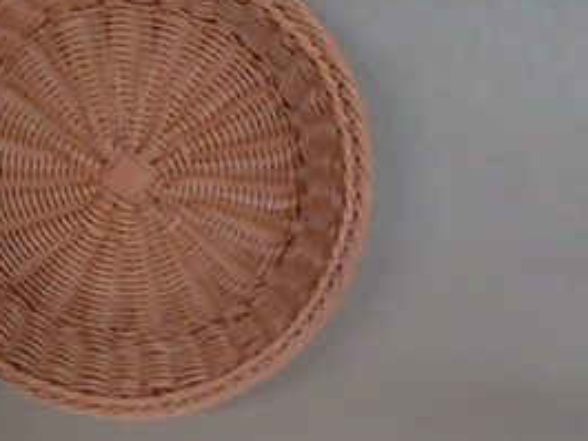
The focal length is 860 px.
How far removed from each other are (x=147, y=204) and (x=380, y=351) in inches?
7.44

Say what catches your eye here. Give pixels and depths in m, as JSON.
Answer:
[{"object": "basket", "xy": [125, 169], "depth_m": 0.545}]

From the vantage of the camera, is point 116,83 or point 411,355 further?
point 411,355

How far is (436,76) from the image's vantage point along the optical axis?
57.3 centimetres

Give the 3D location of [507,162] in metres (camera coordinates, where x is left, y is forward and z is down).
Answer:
(-0.135, 0.586, -0.036)

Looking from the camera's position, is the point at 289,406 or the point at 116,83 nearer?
the point at 116,83

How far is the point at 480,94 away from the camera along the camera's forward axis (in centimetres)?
57.7

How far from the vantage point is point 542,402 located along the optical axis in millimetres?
617

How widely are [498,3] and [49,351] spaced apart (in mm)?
359

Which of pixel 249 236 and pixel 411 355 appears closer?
pixel 249 236

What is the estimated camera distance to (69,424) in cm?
58.4

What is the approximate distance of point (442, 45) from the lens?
0.570 m

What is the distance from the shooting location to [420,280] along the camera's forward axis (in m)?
0.593

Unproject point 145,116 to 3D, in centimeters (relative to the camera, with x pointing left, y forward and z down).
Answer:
(9.4, 54.0, -6.5)

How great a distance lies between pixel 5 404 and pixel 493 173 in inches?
14.41

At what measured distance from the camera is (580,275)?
604 millimetres

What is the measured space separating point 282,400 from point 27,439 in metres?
0.183

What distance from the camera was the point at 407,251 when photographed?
0.589 meters
